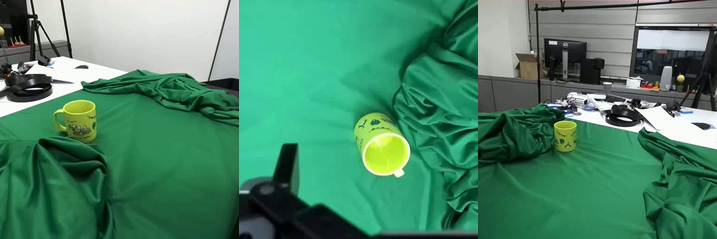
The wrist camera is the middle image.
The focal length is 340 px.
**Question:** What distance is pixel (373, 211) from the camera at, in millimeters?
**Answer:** Roughly 782 millimeters.

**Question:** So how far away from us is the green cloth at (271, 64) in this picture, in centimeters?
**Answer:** Roughly 59.9 centimeters.

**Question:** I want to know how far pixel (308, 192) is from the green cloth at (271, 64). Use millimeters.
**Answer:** Roughly 289 millimeters.

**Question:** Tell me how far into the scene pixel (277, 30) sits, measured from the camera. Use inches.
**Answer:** Roughly 22.7 inches.

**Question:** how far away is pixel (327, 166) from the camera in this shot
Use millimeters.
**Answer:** Roughly 709 millimeters.

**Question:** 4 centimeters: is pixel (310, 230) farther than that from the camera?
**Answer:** Yes.

